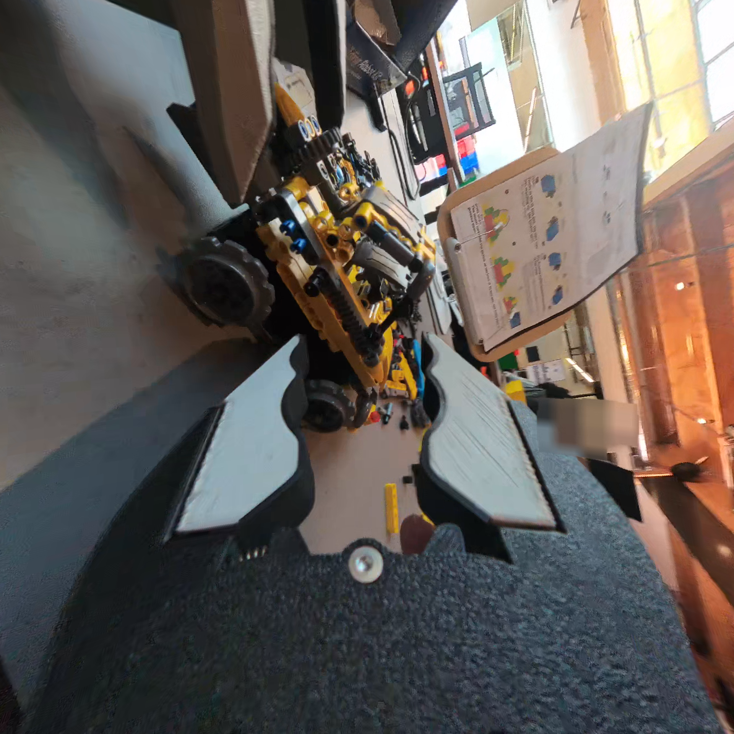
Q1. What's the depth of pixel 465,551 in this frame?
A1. approximately 2.7in

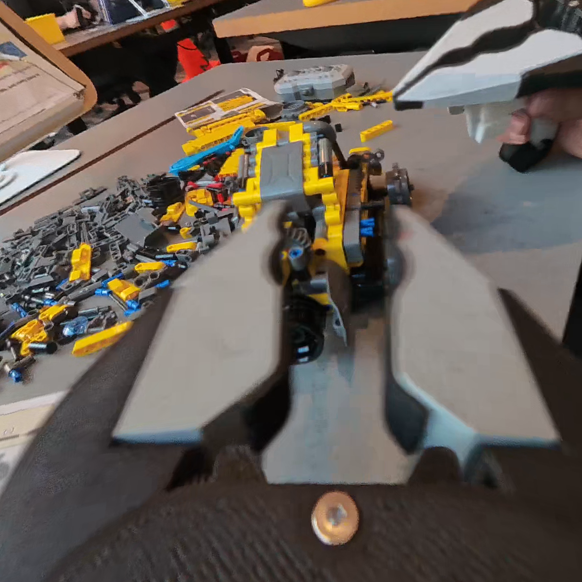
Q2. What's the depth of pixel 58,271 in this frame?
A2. approximately 13.6in

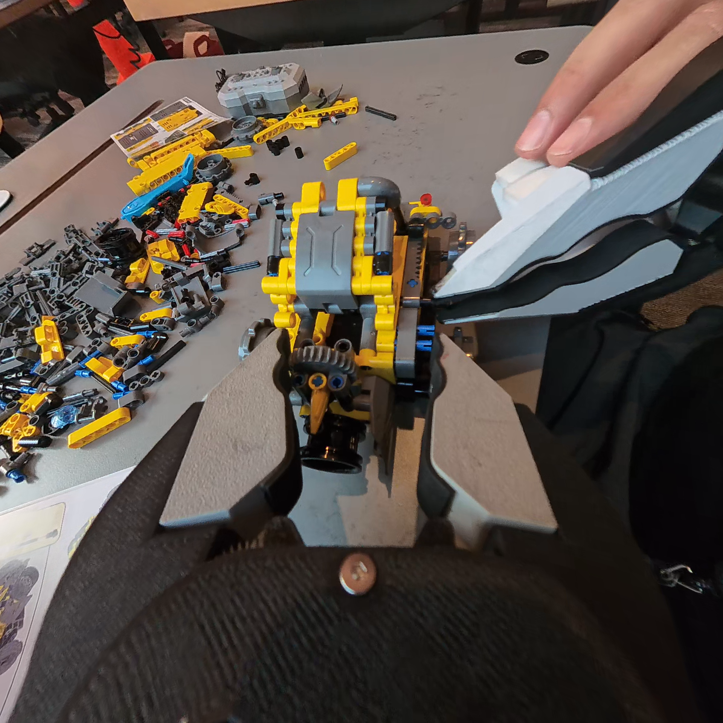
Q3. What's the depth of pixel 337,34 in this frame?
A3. approximately 19.2in

